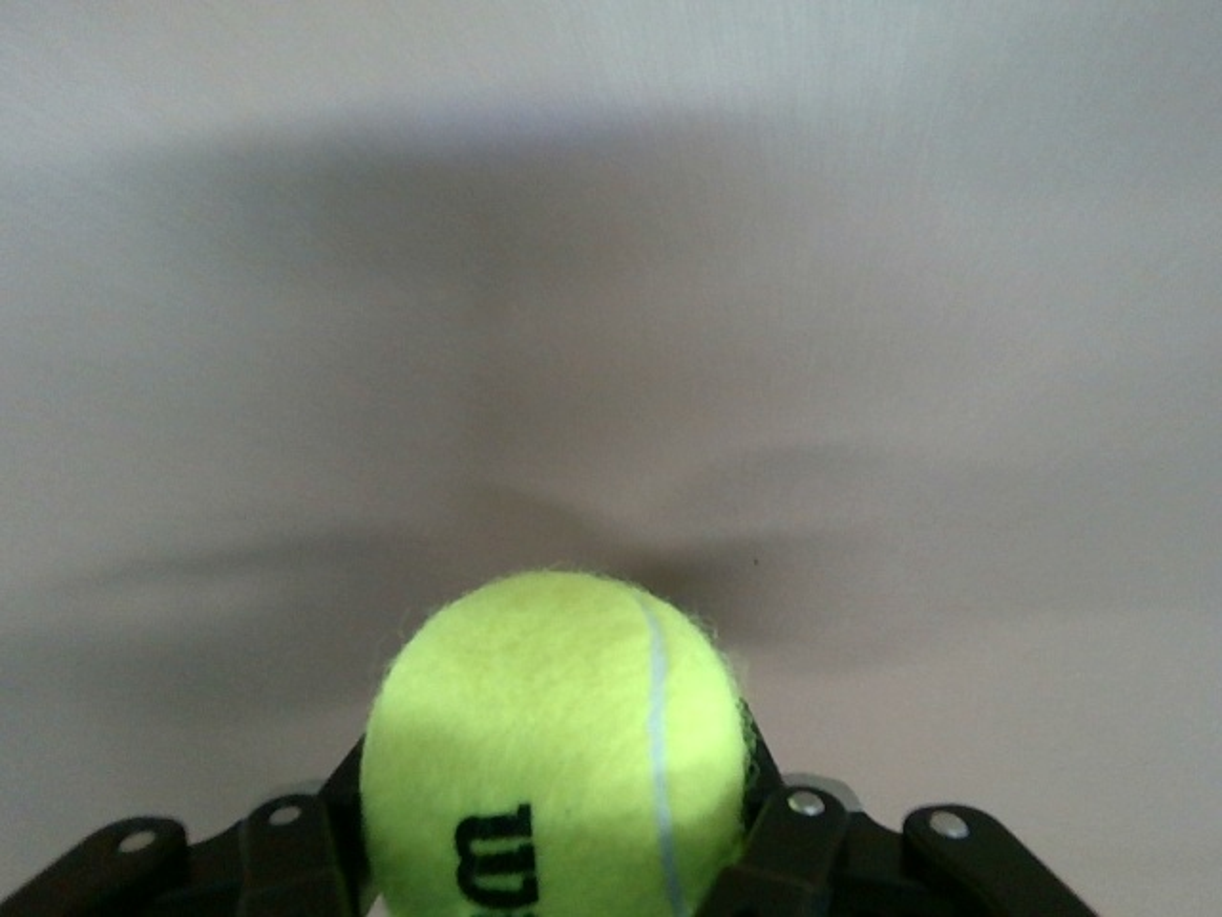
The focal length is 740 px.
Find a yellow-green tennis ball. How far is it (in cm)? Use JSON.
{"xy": [554, 765], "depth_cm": 10.5}
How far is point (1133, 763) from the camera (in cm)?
22.3
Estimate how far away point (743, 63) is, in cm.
14.6
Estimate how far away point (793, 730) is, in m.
0.22
